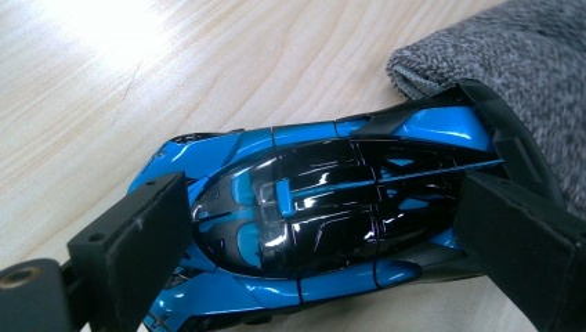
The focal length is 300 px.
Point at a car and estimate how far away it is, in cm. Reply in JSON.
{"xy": [324, 197], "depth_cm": 9.2}
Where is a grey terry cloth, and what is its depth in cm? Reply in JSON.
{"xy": [516, 47], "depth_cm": 12.9}
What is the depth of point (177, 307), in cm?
8.1
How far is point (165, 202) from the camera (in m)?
0.07
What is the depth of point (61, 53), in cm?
15.7
